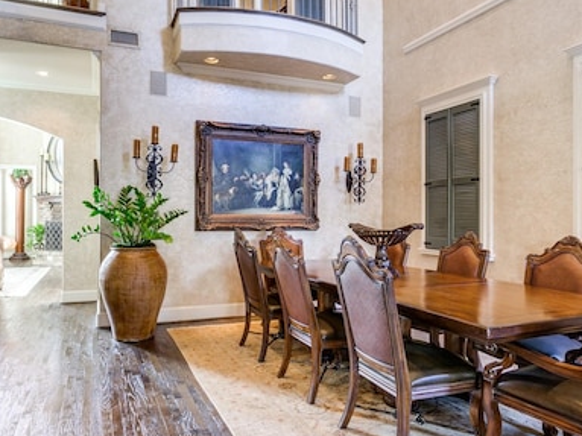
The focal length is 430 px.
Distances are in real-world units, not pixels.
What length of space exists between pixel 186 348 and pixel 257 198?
2045 millimetres

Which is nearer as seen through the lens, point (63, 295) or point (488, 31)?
point (488, 31)

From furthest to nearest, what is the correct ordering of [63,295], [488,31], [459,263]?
1. [63,295]
2. [488,31]
3. [459,263]

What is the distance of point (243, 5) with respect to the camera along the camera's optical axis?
584cm

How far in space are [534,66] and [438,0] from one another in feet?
5.25

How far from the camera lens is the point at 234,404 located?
270 cm

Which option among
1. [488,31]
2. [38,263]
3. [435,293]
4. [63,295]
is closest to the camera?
[435,293]

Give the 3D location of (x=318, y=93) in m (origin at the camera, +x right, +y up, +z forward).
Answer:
(0.33, 1.59, 5.56)

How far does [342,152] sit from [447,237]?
1.69 m

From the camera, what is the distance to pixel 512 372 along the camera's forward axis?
82.8 inches

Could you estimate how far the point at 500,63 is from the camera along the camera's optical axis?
4.36 metres

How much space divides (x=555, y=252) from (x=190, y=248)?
137 inches

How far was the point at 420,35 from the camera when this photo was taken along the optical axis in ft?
17.4

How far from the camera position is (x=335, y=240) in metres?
5.66

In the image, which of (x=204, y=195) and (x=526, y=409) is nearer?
(x=526, y=409)

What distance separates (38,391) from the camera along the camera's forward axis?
2843mm

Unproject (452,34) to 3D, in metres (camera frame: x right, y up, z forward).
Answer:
(1.76, 2.03, 4.89)

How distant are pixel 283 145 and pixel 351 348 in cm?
334

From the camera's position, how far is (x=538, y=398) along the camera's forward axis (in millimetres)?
1848

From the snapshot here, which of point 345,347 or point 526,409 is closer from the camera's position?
point 526,409

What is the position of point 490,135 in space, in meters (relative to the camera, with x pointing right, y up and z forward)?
(1.96, 0.82, 4.44)

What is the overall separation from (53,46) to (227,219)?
8.43 feet

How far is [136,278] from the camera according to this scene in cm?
395
